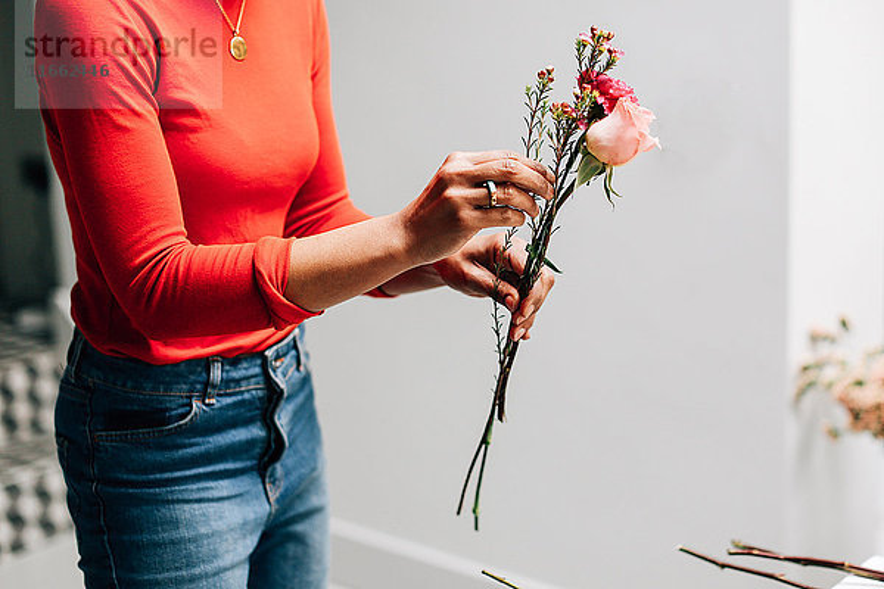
Can you tell how far the jeans belt loop at <75, 352> is from the camera? Reply in plain English. -> In this image, the depth of the jeans belt loop at <75, 352> is roughly 146 centimeters.
distance camera point <131, 145>
Reply in plain English. -> Point <131, 145> has a depth from the camera of 125 centimeters.
please estimate depth for the jeans waistband at <181, 370>
Reply in plain English. -> The range from the camera to the jeans waistband at <181, 370> is 143 centimeters.
Please report the distance between the lens and the bouquet of cut flowers at <572, 164>. Reply in plain English. -> Relative to the camera, the bouquet of cut flowers at <572, 164> sits at a depth of 120 centimeters.
